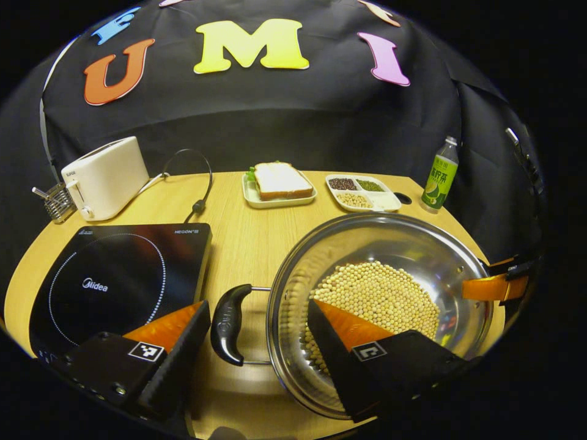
Locate the steel pot and estimate the distance from the camera (cm). If something is missing from the image, reply "missing". x=362, y=241, 22.8cm
Point to the white toaster, then give the depth in cm. If something is missing from the image, reply "missing". x=106, y=176, 24.2cm
Point to the sandwich. If something is missing from the image, reply "missing". x=278, y=182
Find which of point x=216, y=238 and point x=101, y=279 lies farther from the camera. Answer in a sentence. Between point x=216, y=238 and point x=101, y=279, the object deeper in the scene is point x=216, y=238.
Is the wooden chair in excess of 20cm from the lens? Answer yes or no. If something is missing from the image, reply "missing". missing
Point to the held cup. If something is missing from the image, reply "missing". missing
How far back from the lens is point x=264, y=128, in cm? Tell me briefly. The z-distance from the camera to point x=264, y=128 is 49.1cm.
Could you estimate how much farther point x=232, y=271 is from the camera than the black induction cooktop located at x=118, y=278, in cm? Answer in a sentence. If something is missing from the image, reply "missing". Relative to the camera, point x=232, y=271 is deeper than the black induction cooktop located at x=118, y=278 by 9.3cm.
